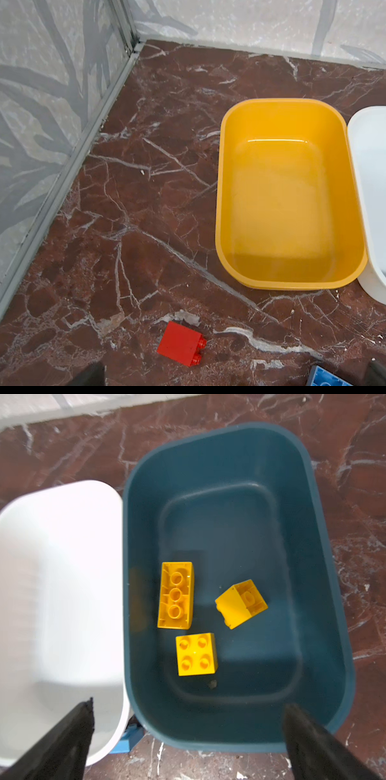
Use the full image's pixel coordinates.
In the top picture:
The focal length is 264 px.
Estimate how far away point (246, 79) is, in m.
0.476
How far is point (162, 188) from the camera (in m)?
0.389
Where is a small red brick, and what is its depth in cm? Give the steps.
Pixel: (181, 343)
Edge pixels: (162, 336), (200, 352)
Size in pixels = sqrt((200 - 162)^2 + (352 - 336)^2) = 41 px
Physical size: about 4.3 cm
Distance from the camera = focal length * physical size / size in pixels = 264 * 4.3 / 41 = 27.7 cm
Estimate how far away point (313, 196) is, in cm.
37.1
